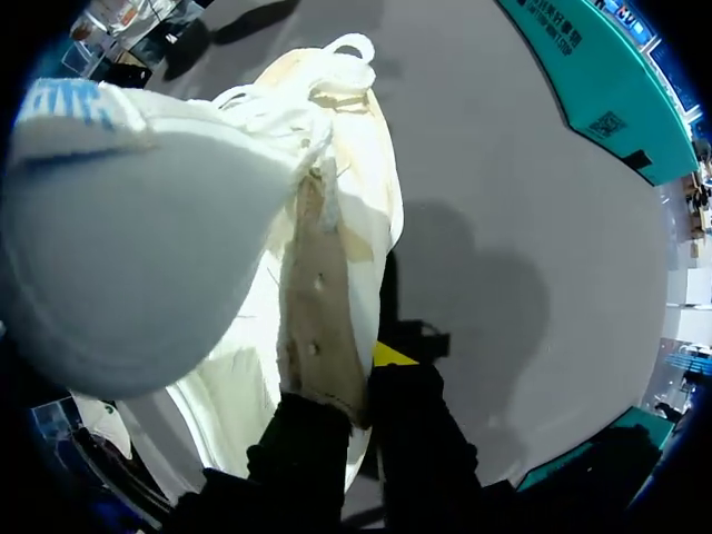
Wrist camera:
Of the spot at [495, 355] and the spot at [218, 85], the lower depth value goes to the spot at [495, 355].
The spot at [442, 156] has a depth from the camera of one hundred fifty-seven millimetres.
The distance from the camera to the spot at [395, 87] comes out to one hundred sixty-three millimetres.
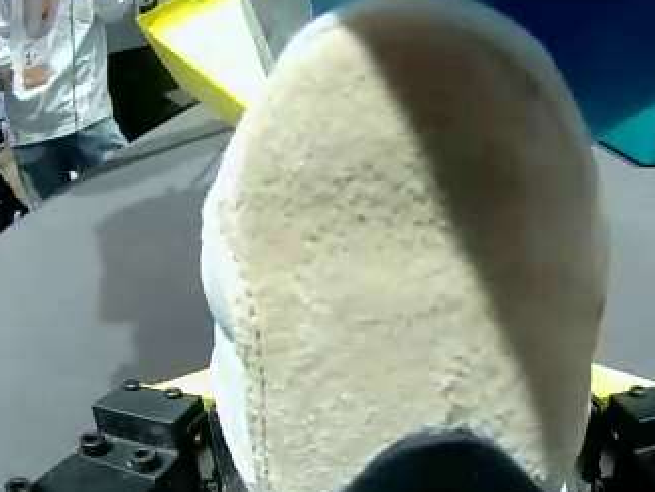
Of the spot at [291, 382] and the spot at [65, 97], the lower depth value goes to the spot at [291, 382].
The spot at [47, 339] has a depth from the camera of one hundred ninety-one millimetres.
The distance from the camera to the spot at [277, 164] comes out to fifty-five millimetres.
